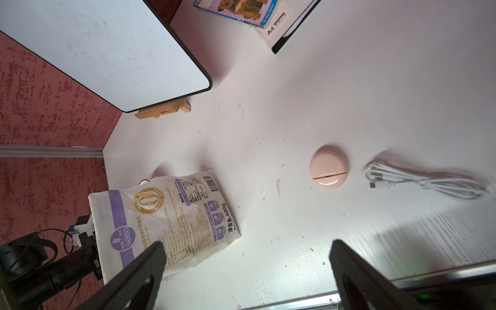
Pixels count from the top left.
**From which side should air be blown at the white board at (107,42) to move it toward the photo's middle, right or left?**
left

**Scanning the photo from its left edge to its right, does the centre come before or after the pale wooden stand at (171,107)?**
after

